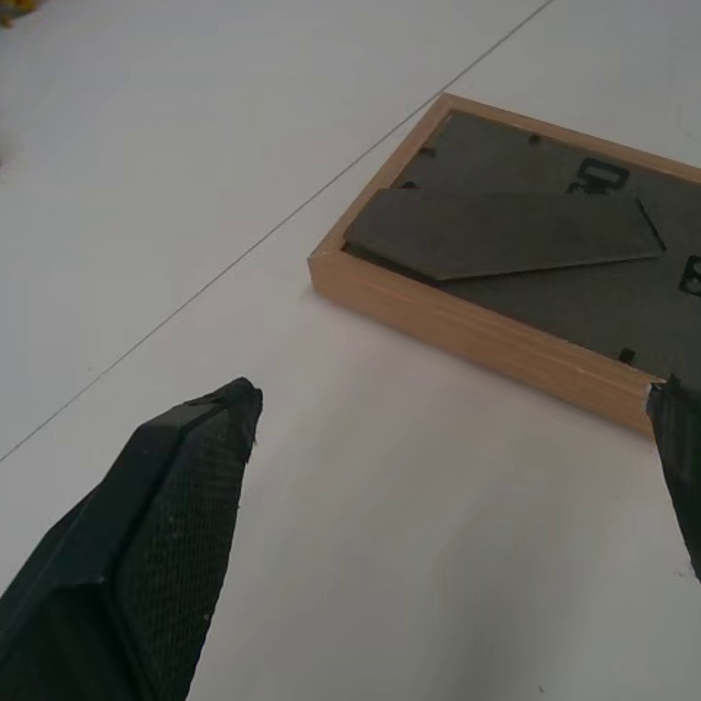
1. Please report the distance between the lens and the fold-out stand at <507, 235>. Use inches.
8.7 inches
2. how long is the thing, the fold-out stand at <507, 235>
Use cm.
12.1 centimetres
